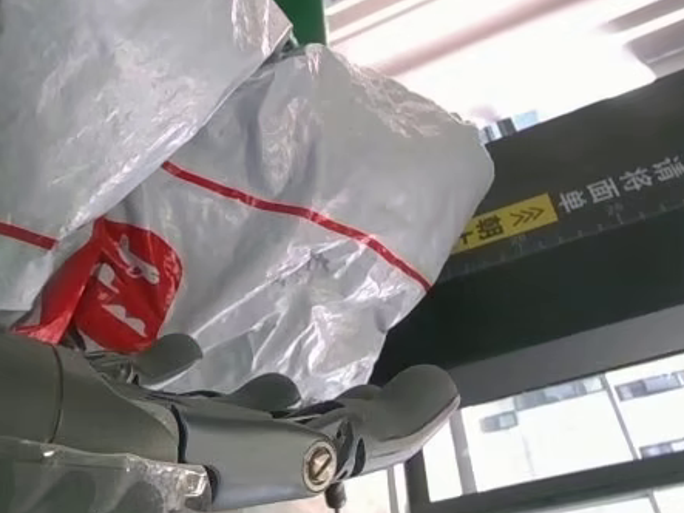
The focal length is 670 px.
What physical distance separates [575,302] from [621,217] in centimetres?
5.0

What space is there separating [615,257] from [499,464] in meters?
2.870

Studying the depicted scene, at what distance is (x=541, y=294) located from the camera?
0.325 m

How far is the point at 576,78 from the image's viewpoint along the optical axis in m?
3.248

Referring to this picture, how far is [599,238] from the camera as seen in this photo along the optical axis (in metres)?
0.330

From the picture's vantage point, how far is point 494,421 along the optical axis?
3.134m

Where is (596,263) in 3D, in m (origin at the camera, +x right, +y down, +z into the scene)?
(0.117, 0.003, 0.323)

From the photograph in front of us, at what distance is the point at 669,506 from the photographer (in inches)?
101.38

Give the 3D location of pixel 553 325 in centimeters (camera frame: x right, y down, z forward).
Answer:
(9.5, 3.1, 31.4)

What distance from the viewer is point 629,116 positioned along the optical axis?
366 millimetres

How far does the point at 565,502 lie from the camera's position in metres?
2.746

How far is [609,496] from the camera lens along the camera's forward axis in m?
2.696

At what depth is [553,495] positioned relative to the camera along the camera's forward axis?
277.4cm

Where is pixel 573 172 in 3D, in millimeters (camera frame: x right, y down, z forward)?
(120, -44, 359)

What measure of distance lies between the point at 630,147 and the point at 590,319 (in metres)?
0.101
